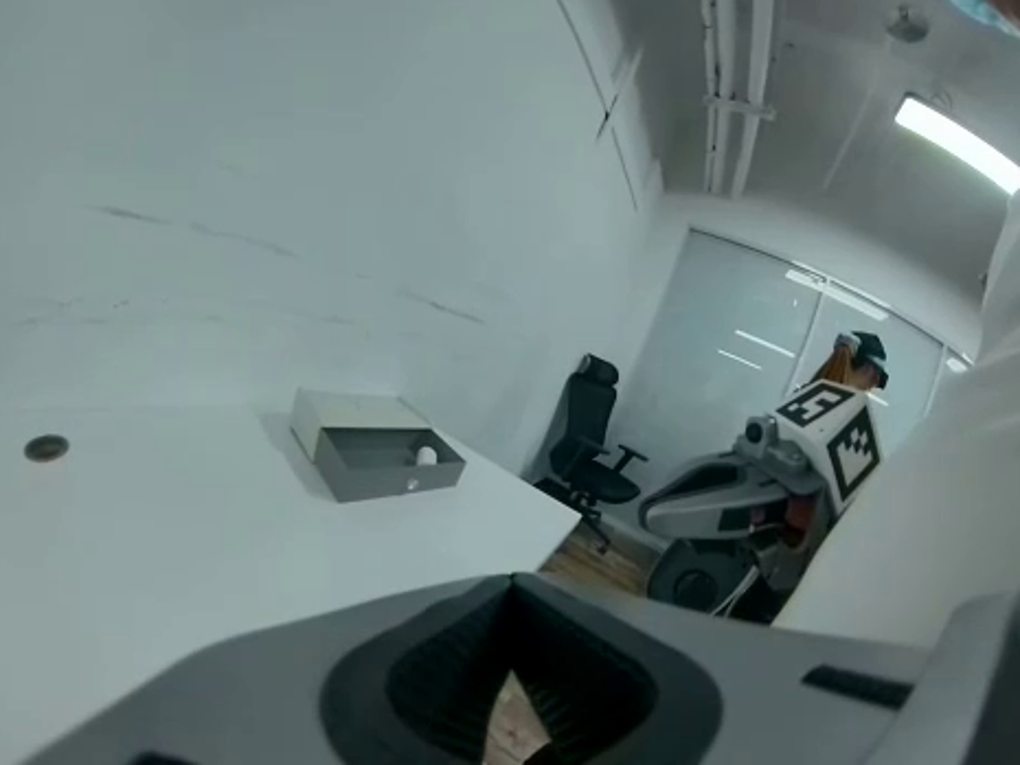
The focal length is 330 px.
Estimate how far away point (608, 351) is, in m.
2.490
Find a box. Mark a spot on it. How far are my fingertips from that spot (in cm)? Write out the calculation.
Where the fingertips would meet: pixel (531, 569), depth ≈ 11.0 cm
Box: pixel (360, 443), depth ≈ 55.8 cm
Forward = object depth − fingertip depth = 55.8 − 11.0 = 44.8 cm
Right of the fingertips ≈ -27.2 cm
Down from the fingertips ≈ -0.7 cm
Straight-line distance = √(forward² + right² + down²) = √(44.8² + (-27.2)² + (-0.7)²) = 52.4 cm
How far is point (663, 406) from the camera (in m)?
2.370
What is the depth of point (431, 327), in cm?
89.9
